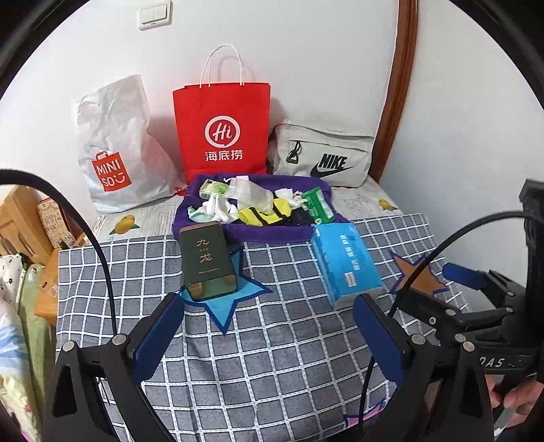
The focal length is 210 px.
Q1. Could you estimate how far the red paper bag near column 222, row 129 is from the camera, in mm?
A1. About 447 millimetres.

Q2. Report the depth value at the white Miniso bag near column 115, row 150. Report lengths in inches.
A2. About 12.8 inches.

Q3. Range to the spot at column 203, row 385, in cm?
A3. About 22.8 centimetres.

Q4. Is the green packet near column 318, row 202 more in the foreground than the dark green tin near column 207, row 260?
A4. No.

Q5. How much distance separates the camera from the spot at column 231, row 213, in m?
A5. About 0.459 metres.

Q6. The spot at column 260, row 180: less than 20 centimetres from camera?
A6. No.

